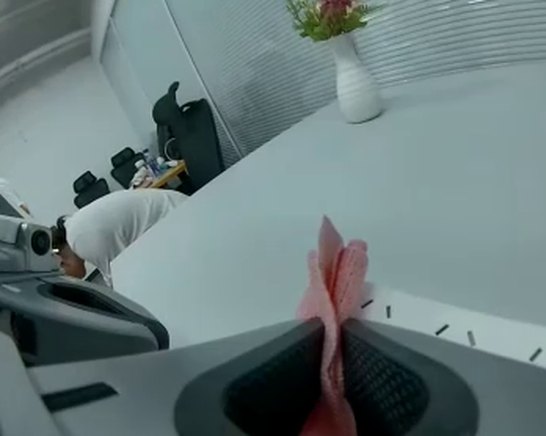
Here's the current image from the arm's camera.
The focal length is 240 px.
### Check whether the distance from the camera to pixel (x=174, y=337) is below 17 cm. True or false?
false

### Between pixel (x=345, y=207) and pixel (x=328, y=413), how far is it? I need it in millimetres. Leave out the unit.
205

